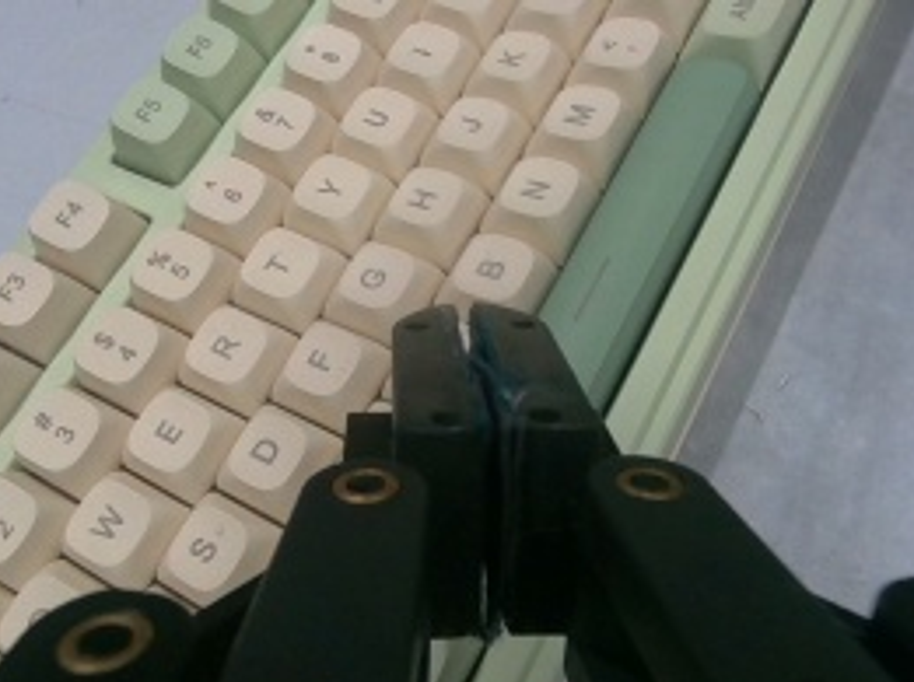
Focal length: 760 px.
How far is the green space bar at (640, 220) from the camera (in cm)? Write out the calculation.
Actual span ≈ 1.8 cm
Edges: (602, 200), (689, 245)
Span in pixels = √((689 - 602)² + (245 - 200)²) = 98 px
Distance from the camera = focal length × actual span / span in pixels = 760 × 1.8 / 98 = 14.0 cm
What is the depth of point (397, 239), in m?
0.144
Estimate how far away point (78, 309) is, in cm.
15.3
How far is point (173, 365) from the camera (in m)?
0.143
